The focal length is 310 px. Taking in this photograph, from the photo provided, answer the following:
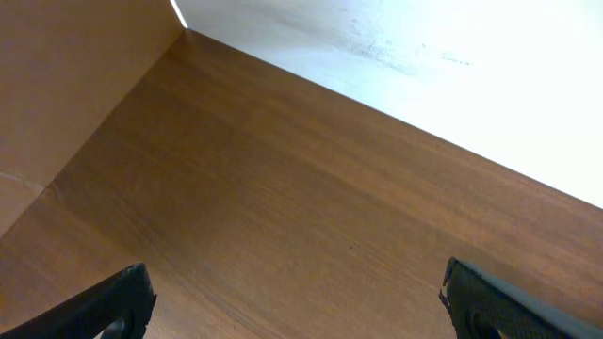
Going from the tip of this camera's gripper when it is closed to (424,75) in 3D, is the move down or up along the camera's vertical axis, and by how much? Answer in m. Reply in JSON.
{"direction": "up", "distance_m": 0.167}

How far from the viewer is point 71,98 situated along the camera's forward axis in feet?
1.702

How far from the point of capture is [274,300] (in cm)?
45.2

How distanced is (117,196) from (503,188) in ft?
2.134

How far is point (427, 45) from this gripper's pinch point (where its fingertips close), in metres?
0.382

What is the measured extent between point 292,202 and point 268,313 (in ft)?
0.558

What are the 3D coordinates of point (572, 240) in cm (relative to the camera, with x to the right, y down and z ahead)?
(40.3, 10.5, 45.3)

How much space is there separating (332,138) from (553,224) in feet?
1.211

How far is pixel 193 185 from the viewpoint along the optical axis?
1.741 feet

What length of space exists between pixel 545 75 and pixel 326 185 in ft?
1.044

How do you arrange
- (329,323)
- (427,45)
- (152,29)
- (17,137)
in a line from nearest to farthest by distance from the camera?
(427,45), (329,323), (17,137), (152,29)

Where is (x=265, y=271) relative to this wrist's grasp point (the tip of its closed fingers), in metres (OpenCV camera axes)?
(-0.057, 0.122, 0.373)

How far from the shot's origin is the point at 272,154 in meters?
0.541

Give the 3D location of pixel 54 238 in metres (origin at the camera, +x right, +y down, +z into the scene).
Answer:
(-0.422, 0.116, 0.513)

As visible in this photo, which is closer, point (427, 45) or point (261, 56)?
point (427, 45)

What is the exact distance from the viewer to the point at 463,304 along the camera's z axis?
8.6cm

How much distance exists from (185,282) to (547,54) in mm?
550

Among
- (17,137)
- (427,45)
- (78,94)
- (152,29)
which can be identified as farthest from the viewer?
(152,29)

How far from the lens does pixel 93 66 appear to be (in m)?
0.528

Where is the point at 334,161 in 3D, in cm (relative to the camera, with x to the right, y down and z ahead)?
(5.3, -1.5, 52.8)

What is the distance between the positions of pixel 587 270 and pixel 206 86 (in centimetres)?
69.9

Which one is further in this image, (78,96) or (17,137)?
(78,96)

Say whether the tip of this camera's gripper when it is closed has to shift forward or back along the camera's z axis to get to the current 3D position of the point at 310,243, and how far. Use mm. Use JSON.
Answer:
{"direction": "forward", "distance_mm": 385}

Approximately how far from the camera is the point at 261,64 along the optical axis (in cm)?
61.8

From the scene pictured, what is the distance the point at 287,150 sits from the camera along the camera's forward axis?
0.542m

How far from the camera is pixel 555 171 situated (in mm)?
454
